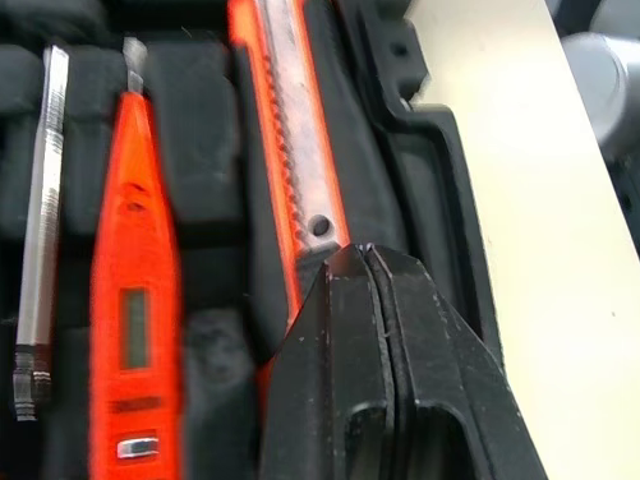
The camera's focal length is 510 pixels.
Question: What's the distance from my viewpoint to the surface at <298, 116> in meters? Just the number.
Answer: 0.126

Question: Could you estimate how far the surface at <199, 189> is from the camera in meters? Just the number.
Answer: 0.120

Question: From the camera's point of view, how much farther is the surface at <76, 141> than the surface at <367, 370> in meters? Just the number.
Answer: 0.060

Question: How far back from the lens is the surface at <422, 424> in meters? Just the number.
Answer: 0.060

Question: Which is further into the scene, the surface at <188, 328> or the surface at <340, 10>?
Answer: surface at <340, 10>

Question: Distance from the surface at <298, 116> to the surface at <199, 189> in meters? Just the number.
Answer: 0.030

